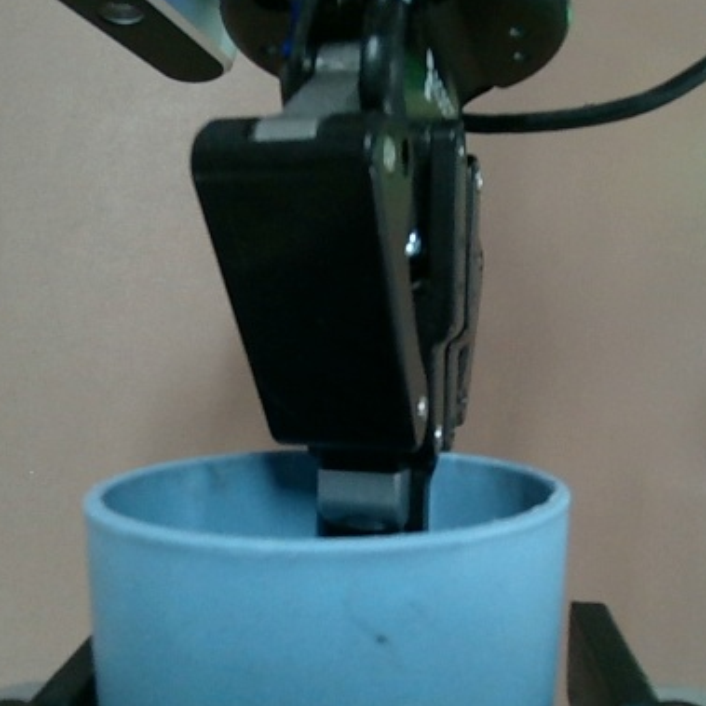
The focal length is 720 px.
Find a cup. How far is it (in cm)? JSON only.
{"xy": [289, 669], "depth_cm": 9.9}
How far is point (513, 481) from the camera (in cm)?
16.5
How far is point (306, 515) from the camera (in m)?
0.185
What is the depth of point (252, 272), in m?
0.141
